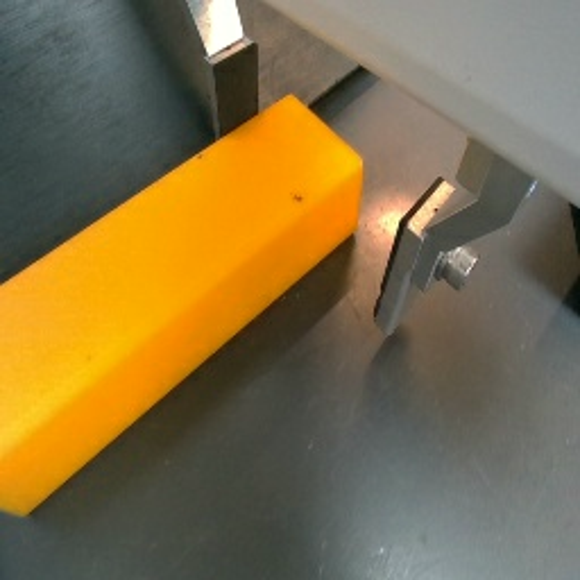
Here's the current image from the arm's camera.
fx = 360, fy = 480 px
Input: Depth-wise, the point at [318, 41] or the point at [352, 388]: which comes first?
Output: The point at [352, 388]
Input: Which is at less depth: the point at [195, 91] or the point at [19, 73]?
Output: The point at [19, 73]
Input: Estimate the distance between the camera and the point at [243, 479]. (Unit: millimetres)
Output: About 118 millimeters
